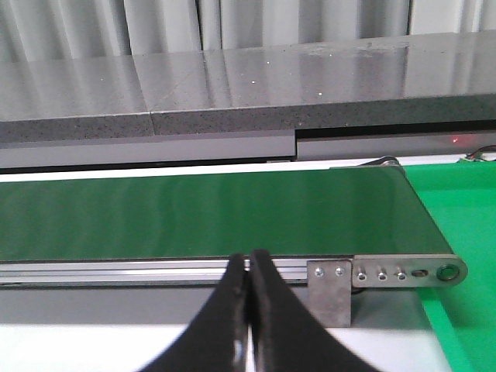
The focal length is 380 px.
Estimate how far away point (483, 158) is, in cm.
48.3
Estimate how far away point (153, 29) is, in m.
0.94
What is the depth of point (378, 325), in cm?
28.5
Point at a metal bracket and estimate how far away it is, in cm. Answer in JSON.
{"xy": [328, 277], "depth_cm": 27.1}
